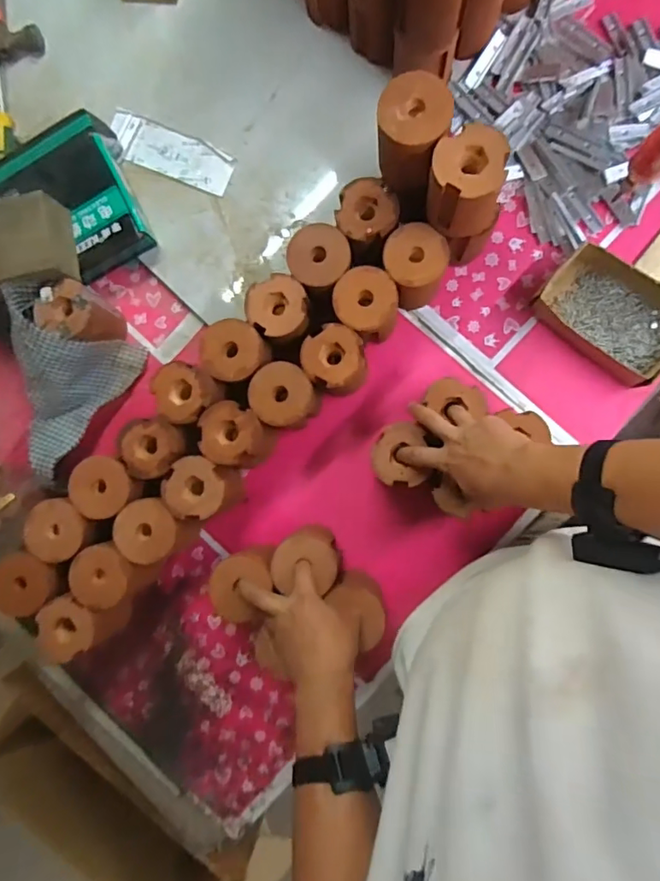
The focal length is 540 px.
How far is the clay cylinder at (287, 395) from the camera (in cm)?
70.3
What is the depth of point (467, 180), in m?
0.554
